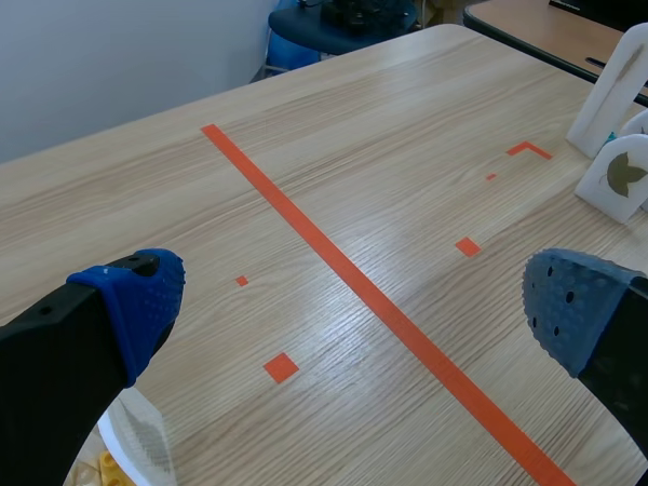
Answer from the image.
Seen from the camera, point (x=159, y=473) lies at a depth of 24.3 centimetres.
The actual distance between point (x=559, y=265) and point (x=521, y=256) is close to 34.3 centimetres.
In camera coordinates, point (x=256, y=40) has a depth of 179.5 centimetres.
